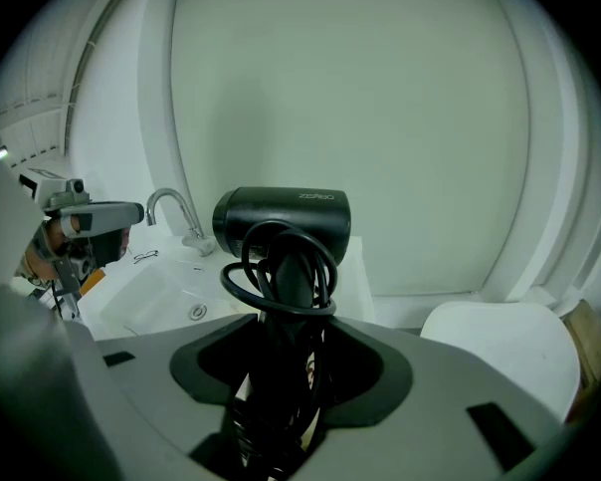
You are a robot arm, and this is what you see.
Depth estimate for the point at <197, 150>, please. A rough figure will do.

50 centimeters

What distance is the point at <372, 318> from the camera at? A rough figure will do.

24 centimeters

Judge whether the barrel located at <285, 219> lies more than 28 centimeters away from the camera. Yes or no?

no

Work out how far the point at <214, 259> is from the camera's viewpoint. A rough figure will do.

47 centimeters

